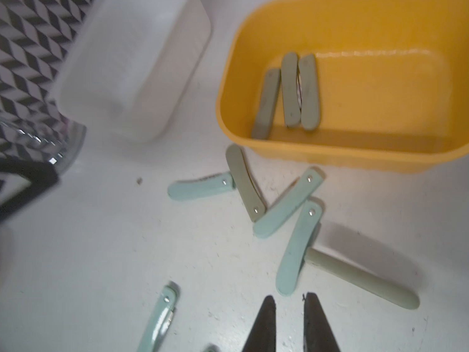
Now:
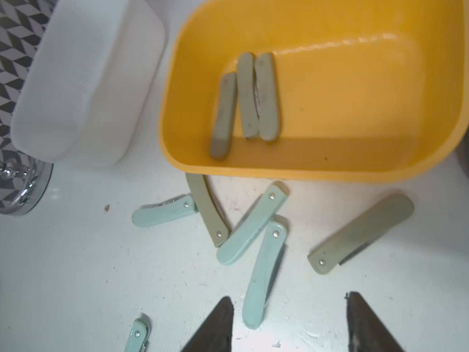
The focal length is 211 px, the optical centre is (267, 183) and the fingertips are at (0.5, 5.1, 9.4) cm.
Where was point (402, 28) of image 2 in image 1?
[434, 45]
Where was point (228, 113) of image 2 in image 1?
[271, 103]
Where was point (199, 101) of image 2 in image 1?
[246, 89]
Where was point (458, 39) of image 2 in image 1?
out of view
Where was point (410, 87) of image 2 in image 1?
[438, 95]
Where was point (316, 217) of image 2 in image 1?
[349, 200]
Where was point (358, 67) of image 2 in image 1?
[393, 75]
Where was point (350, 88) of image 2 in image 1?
[385, 91]
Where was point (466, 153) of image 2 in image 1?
out of view
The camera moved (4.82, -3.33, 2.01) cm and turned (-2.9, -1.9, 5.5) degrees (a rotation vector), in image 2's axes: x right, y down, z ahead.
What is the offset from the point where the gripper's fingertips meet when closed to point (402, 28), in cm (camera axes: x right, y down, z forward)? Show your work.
Match in image 1: (434, 45)
Lens distortion: small
Corrected for the turn = (434, 45) rotated by (2.9, 1.9, -5.5) degrees = (437, 8)
Parallax in x = 437 - 402 = 35 px
Pixels from centre = 437 - 267 = 170 px
Depth = (focal length * move right - pixels from centre * move ahead) / parallax = (211 * 4.82 - 170 * 2.01) / 35 = (1017.02 - 341.7) / 35 = 675.32 / 35 = 19.3 cm
Right of the camera ≈ 12.3 cm
Down from the camera ≈ -13.3 cm
From the fingertips = (right, down, depth) - fingertips = (12.3, -13.3, 19.3) - (0.5, 5.1, 9.4) = (11.8, -18.4, 9.9) cm
Would closing now pinch that exact spot? no
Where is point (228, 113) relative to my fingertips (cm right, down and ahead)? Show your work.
Match in image 1: (271, 103)
Lens distortion: small
Corrected for the turn = (271, 103) rotated by (2.9, 1.9, -5.5) degrees = (270, 90)
Parallax in x = 270 - 228 = 42 px
Pixels from centre = 270 - 267 = 3 px
Depth = (focal length * move right - pixels from centre * move ahead) / parallax = (211 * 4.82 - 3 * 2.01) / 42 = (1017.02 - 6.03) / 42 = 1010.99 / 42 = 24.1 cm
Right of the camera ≈ -4.5 cm
Down from the camera ≈ -7.5 cm
From the fingertips = (right, down, depth) - fingertips = (-4.5, -7.5, 24.1) - (0.5, 5.1, 9.4) = (-5.0, -12.6, 14.7) cm
Would closing now pinch that exact spot? no
